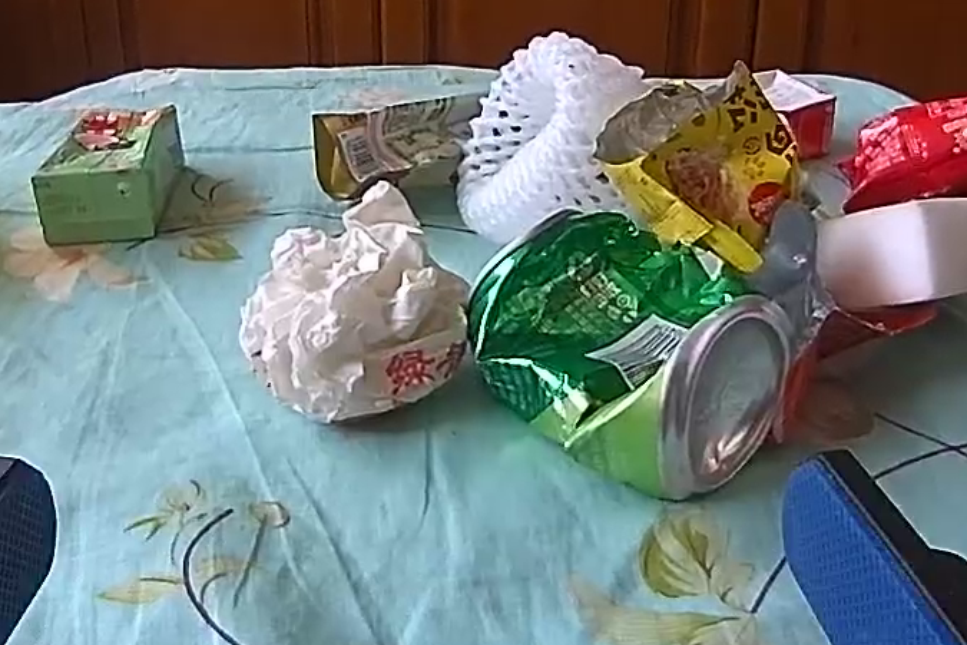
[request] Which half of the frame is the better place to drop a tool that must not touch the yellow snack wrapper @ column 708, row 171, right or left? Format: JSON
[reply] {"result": "left"}
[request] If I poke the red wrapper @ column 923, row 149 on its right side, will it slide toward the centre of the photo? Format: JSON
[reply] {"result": "yes"}
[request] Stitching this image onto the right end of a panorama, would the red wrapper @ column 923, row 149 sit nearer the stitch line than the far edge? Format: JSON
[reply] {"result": "no"}
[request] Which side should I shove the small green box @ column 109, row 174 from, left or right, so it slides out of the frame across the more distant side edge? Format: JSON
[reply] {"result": "left"}
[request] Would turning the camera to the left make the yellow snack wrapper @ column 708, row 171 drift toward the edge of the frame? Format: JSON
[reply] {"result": "yes"}
